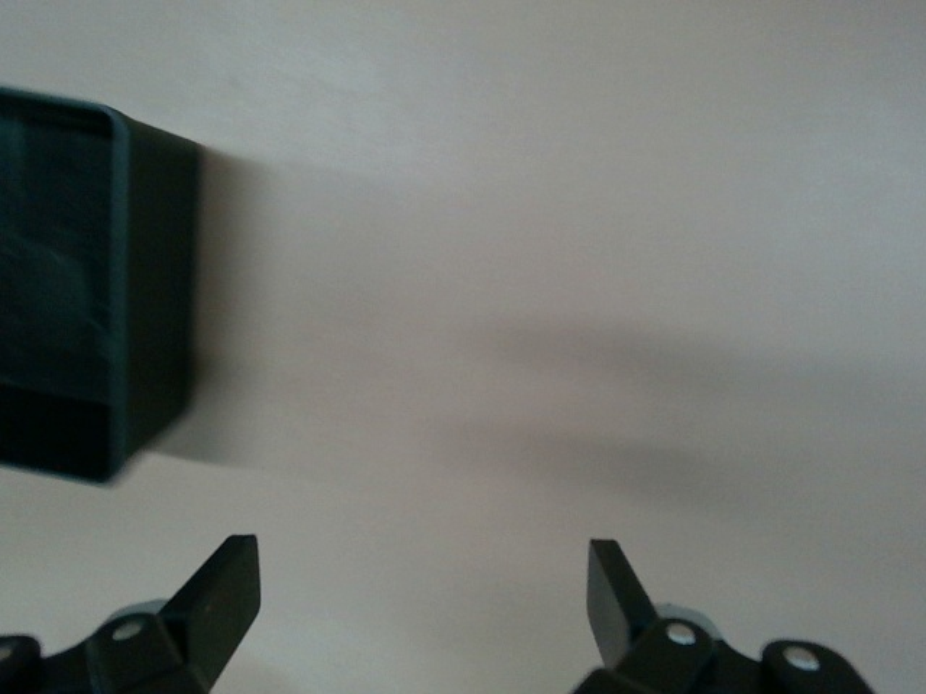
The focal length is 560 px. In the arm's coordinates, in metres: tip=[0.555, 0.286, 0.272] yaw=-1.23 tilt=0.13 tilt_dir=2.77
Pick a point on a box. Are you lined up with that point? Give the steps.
Box: pixel (97, 187)
Where the gripper would land: (479, 351)
Gap right in the picture ≈ -0.287 m
Gap up in the picture ≈ 0.127 m
Picture right, in the arm's axes = (cos(yaw), sin(yaw)) = (cos(-1.23), sin(-1.23)) = (0.334, -0.942)
Picture up, in the arm's axes = (-sin(yaw), cos(yaw)) = (0.942, 0.334)
Move = gap right × picture right + gap up × picture up = -0.287 × (0.334, -0.942) + 0.127 × (0.942, 0.334) = (0.024, 0.313) m
New position = tip + move = (0.555, 0.286) + (0.024, 0.313) = (0.579, 0.599) m
Length of the move = √(0.024² + 0.313²) = 0.314 m
Lined up (within 0.02 m)? 0.314 ≥ 0.02, so no
